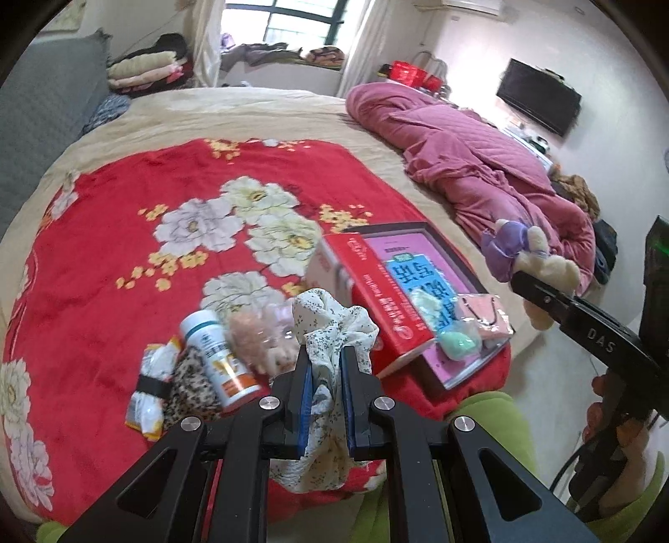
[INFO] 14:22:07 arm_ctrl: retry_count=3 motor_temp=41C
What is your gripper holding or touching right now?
The gripper is holding a white cloth with a small dark pattern.

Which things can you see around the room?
A bed, blankets, a bottle, a red box, a small cloth, a plush toy, a wall-mounted TV and a window.

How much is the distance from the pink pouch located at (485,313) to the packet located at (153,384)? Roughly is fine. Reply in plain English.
~470 millimeters

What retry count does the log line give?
The log line gives a retry count of 3.

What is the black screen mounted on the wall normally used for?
Watching shows and videos.

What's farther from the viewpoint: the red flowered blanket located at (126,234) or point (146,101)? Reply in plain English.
Point (146,101) is the more distant one.

